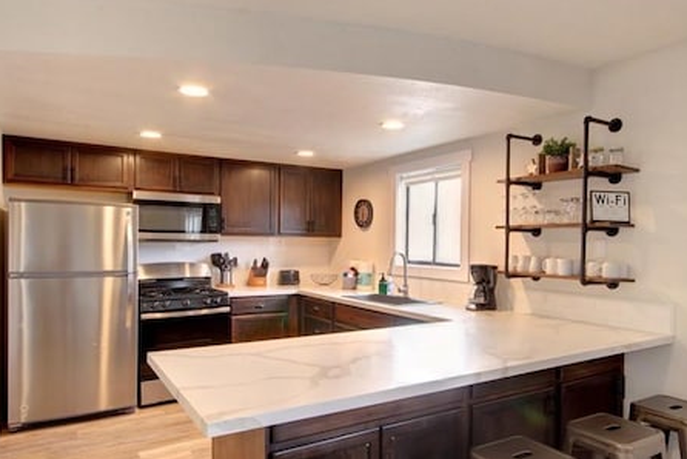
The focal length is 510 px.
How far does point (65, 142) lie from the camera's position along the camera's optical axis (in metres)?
4.10

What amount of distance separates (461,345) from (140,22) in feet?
6.32

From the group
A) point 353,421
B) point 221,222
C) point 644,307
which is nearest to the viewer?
point 353,421

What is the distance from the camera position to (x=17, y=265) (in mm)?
3490

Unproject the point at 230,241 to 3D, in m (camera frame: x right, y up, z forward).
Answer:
(-1.13, -0.12, 5.12)

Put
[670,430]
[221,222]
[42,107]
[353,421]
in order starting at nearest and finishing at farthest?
[353,421]
[670,430]
[42,107]
[221,222]

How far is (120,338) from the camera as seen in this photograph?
382 centimetres

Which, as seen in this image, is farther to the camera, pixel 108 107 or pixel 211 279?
pixel 211 279

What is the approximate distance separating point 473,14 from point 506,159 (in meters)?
1.37

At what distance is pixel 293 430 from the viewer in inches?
62.8

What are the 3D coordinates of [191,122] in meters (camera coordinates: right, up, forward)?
(-0.97, 0.68, 3.32)

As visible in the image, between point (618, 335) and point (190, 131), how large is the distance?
9.77ft

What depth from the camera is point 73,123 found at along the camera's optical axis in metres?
3.47

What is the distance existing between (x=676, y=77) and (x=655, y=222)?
72 centimetres

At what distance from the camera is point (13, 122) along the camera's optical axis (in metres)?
3.48

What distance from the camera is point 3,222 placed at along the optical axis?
151 inches

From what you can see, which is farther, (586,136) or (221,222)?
(221,222)

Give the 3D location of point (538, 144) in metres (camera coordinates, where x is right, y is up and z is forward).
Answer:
(1.24, 0.54, 3.20)

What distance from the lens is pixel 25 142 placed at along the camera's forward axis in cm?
398

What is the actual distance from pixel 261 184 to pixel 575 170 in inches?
120

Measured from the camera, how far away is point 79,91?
2675 mm

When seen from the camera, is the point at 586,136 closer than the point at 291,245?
Yes

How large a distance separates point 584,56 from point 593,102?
0.32 m
